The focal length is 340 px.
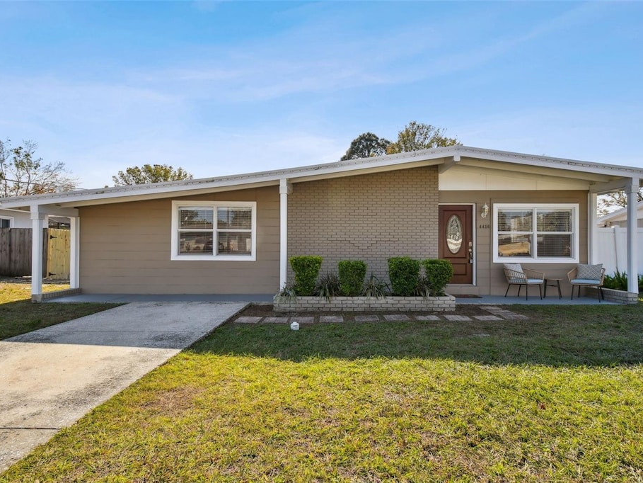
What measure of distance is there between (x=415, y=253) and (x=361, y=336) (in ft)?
14.3

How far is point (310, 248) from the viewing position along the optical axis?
869 cm

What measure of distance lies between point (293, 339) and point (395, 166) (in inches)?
192

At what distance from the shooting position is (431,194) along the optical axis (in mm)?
8680

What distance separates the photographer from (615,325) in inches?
211

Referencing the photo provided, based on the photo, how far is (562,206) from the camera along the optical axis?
8.58 m

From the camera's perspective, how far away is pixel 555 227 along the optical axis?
28.5 feet

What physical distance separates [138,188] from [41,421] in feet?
19.6

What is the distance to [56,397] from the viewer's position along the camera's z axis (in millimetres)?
3055

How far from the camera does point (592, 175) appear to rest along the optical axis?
760 centimetres

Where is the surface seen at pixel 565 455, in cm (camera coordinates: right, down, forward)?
(155, 135, 212)

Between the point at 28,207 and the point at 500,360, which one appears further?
the point at 28,207

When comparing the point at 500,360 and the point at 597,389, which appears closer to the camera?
the point at 597,389

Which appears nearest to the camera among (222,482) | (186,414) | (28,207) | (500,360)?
(222,482)

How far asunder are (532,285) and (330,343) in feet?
22.0

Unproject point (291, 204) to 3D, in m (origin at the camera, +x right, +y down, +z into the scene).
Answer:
(-0.75, -0.94, 8.66)

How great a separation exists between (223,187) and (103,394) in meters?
5.58

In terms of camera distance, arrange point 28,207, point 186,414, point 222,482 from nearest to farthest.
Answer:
point 222,482, point 186,414, point 28,207

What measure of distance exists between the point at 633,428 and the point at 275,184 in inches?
283

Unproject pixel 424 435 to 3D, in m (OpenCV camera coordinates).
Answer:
(0.72, 1.34, 2.37)

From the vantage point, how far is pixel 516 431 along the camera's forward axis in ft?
7.83

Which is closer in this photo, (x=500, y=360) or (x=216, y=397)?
(x=216, y=397)

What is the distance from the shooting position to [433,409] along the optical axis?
8.88 ft
